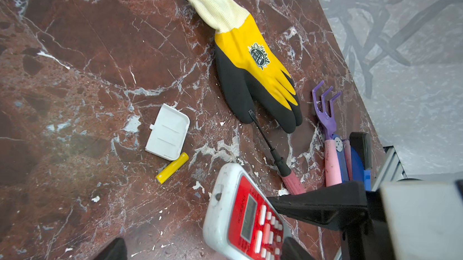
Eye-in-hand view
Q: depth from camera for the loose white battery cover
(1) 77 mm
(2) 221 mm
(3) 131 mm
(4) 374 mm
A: (2)
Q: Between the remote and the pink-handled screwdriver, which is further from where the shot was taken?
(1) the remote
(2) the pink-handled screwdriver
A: (2)
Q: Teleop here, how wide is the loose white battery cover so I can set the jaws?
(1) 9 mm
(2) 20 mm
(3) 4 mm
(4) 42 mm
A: (4)
